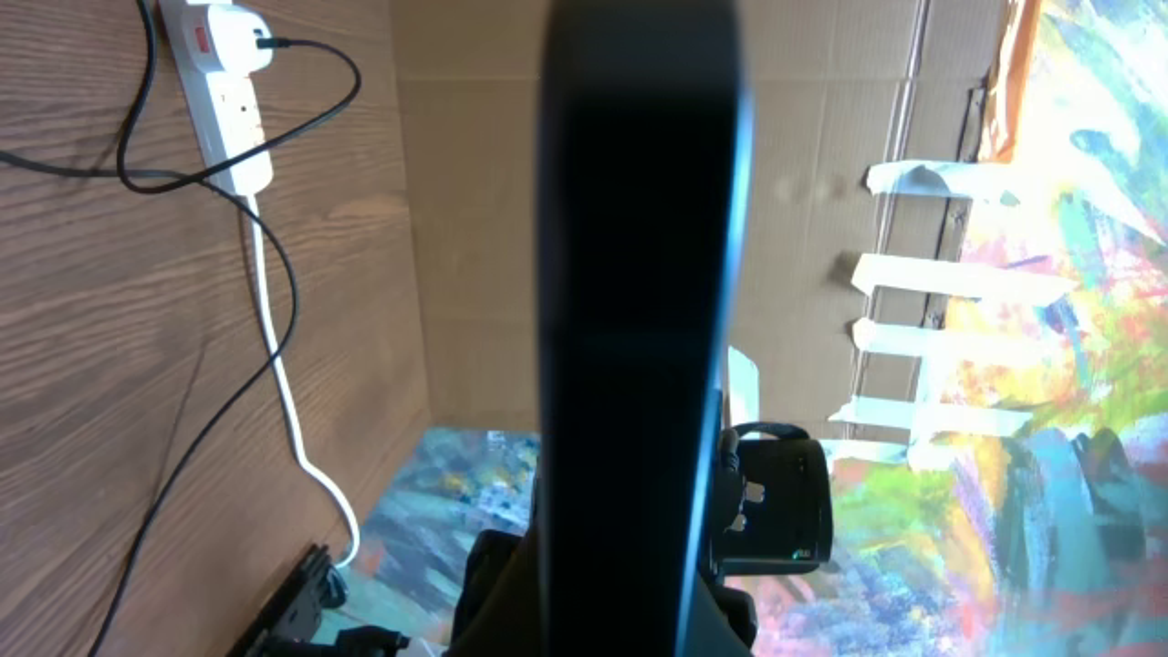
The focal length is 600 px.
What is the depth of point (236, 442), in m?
0.556
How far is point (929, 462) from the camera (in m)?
1.044
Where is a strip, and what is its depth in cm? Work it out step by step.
Position in the image: (959, 280)
Opposite edges: (855, 273), (1075, 287)
Span in the image = sqrt((1075 - 855)^2 + (287 - 273)^2) = 220 px
Physical span ≈ 34.0 cm
Distance = focal length * physical span / span in the image = 600 * 34.0 / 220 = 92.7 cm
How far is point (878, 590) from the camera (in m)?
1.153
